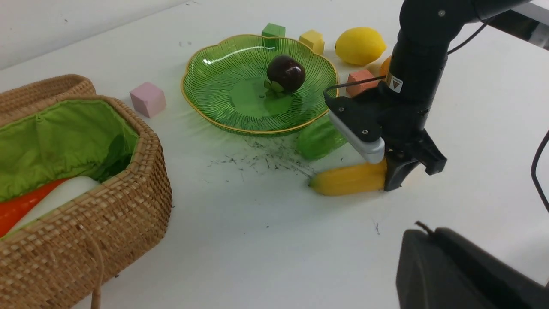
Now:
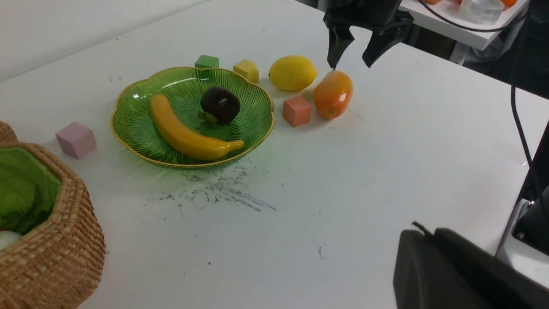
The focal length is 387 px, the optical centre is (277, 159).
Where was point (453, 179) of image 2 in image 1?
[525, 168]
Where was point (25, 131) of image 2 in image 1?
[102, 88]
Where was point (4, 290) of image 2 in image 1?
[86, 229]
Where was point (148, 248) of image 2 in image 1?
[210, 207]
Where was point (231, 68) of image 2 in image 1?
[298, 38]
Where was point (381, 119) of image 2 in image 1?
[451, 100]
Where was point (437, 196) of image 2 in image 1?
[506, 185]
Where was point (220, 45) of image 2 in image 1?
[287, 14]
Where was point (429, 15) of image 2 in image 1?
out of view
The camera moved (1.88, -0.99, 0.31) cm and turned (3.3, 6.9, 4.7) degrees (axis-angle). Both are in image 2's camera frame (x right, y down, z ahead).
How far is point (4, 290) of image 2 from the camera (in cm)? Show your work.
In image 1: (86, 229)
Lens distortion: small
With the camera's turn undone = (86, 229) rotated by (-3.3, -6.9, -4.7) degrees = (29, 277)
Disparity in x = 29 − 4 = 25 px
Pixels from centre = 29 − 277 = -248 px
Depth = (focal length × move right − pixels from centre × move ahead) / disparity = (387 × 1.88 − (-248) × 0.31) / 25 = (727.56 − (-76.88)) / 25 = 804.44 / 25 = 32.2 cm
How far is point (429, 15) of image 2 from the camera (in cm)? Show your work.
In image 1: out of view, so can't triangulate
Depth ≈ 103.7 cm
